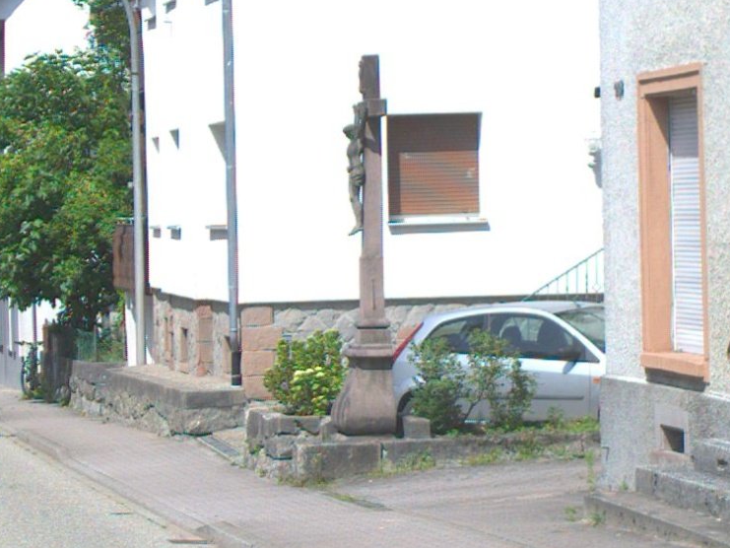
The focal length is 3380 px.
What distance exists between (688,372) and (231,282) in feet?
60.6

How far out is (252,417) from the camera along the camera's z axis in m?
40.4

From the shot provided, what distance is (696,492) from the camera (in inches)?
869

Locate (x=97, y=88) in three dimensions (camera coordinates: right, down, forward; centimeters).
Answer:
(-456, -314, 5750)

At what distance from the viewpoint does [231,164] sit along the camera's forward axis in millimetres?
43429

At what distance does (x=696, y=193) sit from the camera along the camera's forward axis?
25.7 metres

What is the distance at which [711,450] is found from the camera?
24815mm

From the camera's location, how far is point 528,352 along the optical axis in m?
31.9

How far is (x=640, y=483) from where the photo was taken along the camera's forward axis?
1051 inches

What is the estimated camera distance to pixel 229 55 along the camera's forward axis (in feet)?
142

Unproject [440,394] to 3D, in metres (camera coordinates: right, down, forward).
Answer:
(0.71, 1.14, 32.05)

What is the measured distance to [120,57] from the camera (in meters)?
57.2

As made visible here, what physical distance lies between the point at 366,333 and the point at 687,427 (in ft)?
28.3

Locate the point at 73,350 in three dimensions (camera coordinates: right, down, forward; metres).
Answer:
(-5.83, 1.52, 67.44)

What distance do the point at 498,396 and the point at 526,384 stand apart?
37cm
